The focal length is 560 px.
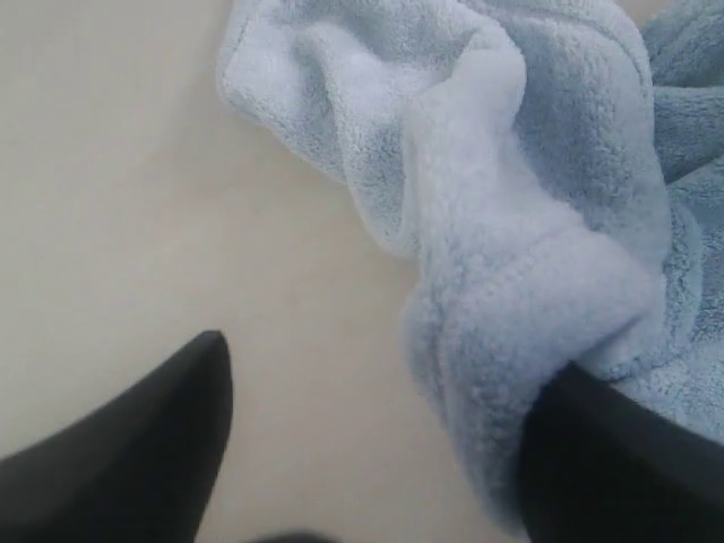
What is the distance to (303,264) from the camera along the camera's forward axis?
33.3 centimetres

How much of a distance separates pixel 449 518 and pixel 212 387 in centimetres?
21.3

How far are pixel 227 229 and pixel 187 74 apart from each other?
12.1 cm

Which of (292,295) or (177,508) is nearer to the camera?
(177,508)

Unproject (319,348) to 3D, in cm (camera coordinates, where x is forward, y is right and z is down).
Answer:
(32.1, -2.3, 5.9)

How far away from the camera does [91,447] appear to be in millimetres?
71

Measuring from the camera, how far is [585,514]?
7.9 cm

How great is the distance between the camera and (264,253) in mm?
348

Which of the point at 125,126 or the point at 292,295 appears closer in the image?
the point at 292,295

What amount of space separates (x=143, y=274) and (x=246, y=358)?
107 mm

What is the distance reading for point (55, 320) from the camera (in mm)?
428

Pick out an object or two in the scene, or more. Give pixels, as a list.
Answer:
- towel (509, 226)

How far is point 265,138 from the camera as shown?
14.10 inches

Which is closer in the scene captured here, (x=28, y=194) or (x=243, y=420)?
(x=243, y=420)

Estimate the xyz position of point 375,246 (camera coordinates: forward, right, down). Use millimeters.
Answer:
(312, 9, 0)

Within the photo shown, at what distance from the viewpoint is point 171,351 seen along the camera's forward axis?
372 mm

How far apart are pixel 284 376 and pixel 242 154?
145 millimetres

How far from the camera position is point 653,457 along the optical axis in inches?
2.68
